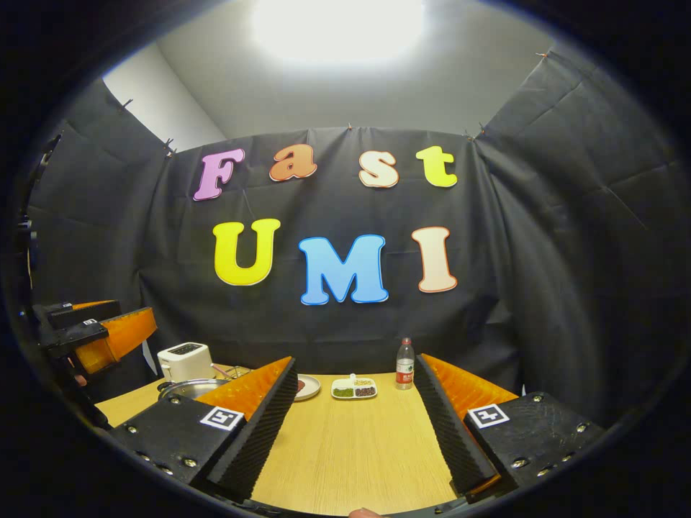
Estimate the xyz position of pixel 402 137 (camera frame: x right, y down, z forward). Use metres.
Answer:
(0.311, -0.780, 1.111)

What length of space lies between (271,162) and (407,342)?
3.635 ft

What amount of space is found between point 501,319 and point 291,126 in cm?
295.1

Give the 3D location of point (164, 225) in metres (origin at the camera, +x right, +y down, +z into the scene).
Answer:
(-0.966, -0.208, 0.940)

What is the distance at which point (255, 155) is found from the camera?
1055 mm

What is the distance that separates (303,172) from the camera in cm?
102.3

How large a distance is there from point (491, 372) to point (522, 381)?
0.541ft

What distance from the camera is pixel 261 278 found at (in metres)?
0.92

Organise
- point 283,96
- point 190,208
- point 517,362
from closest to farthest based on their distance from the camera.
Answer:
point 517,362
point 190,208
point 283,96

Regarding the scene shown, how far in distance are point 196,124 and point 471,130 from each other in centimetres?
274.4

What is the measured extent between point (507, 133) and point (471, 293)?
0.94m

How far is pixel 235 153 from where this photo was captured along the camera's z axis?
41.30 inches

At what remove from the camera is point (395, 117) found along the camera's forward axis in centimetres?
214.4

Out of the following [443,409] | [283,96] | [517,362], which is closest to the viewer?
[443,409]

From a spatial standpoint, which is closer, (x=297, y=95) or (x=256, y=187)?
(x=256, y=187)

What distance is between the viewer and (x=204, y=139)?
78.41 inches

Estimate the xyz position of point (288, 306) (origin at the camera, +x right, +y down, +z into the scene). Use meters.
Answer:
(-0.233, 0.218, 0.910)

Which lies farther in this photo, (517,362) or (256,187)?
(256,187)

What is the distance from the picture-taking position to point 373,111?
2.10m

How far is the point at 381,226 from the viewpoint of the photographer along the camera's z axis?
0.97 metres

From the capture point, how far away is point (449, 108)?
182.9cm

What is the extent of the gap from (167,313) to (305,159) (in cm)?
111.4
